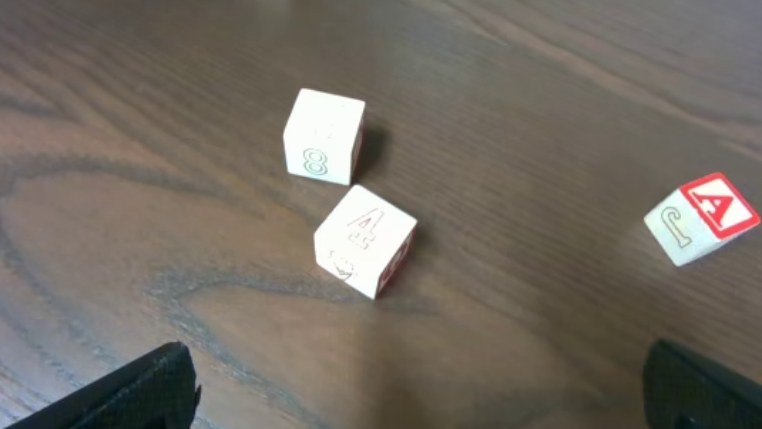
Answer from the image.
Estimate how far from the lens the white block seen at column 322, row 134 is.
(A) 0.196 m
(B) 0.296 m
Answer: A
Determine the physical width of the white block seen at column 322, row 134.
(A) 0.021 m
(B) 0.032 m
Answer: B
